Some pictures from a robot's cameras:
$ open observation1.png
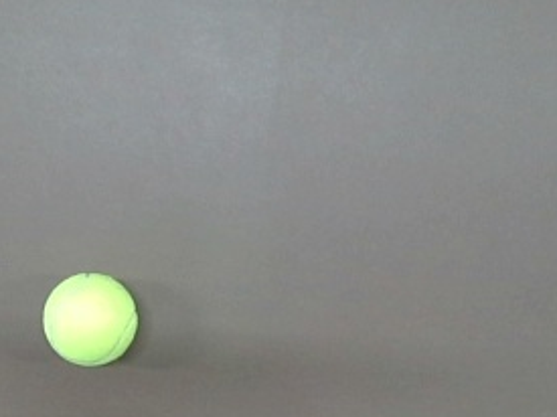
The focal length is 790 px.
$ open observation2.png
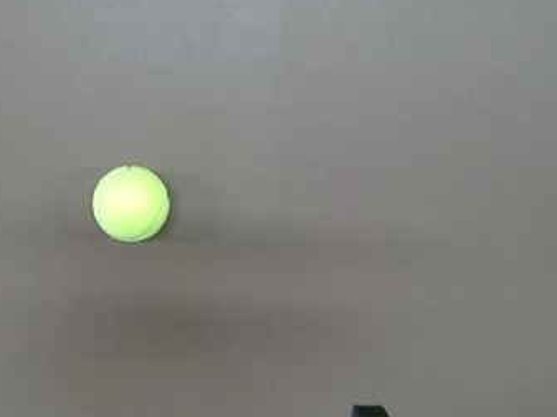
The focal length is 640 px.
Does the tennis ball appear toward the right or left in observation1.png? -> left
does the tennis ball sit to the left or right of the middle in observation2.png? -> left
